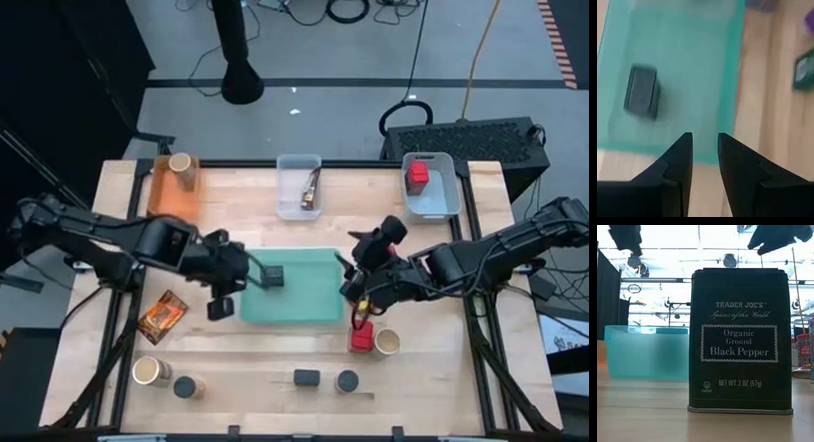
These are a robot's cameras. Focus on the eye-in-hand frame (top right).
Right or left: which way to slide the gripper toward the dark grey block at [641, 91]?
My answer: left.
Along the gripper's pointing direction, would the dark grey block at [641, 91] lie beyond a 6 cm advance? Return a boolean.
True
